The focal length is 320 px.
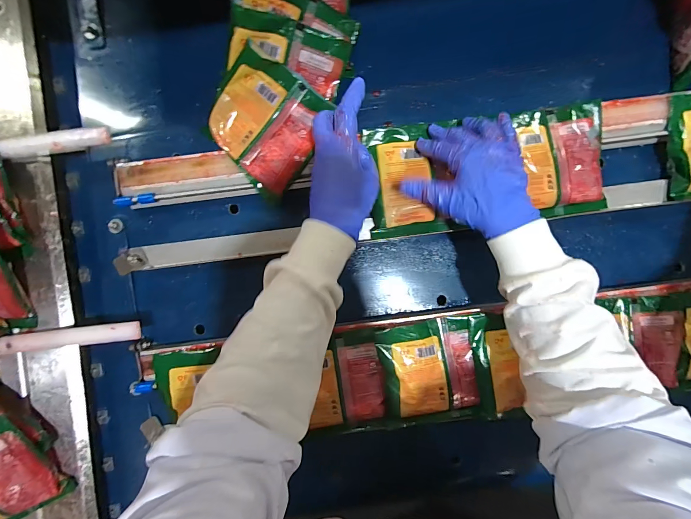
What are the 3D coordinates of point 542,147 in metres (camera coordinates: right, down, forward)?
(0.240, -0.136, 0.396)

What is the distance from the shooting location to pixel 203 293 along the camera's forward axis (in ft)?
1.420

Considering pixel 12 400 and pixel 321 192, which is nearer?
pixel 321 192

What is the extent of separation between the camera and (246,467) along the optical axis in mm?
242

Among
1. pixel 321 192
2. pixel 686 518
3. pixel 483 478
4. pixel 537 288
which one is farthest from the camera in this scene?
pixel 483 478

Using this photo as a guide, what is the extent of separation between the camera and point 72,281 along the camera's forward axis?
41.3 cm

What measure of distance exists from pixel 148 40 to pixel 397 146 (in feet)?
1.215

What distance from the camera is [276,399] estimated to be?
28.3cm

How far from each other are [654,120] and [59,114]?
0.747 meters

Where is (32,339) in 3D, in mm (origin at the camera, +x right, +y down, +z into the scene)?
(-382, 98, 396)

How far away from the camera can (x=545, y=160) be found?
393 mm

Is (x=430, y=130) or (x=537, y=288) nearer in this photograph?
(x=537, y=288)

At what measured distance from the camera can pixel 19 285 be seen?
1.271ft

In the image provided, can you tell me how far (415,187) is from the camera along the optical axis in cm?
35.7

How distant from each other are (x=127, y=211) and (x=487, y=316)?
47.6cm

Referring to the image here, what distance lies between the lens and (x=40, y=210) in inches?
15.66

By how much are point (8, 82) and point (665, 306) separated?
0.857m

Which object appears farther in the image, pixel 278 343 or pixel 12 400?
pixel 12 400

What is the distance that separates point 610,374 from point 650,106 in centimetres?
34.6

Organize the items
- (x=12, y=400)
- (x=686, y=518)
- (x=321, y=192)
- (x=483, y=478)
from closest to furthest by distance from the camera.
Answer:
(x=686, y=518) → (x=321, y=192) → (x=12, y=400) → (x=483, y=478)

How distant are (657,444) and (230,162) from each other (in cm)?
47.8

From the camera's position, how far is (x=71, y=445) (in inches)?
15.98

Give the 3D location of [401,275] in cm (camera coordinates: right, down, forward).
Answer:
(7.5, 2.1, 43.2)
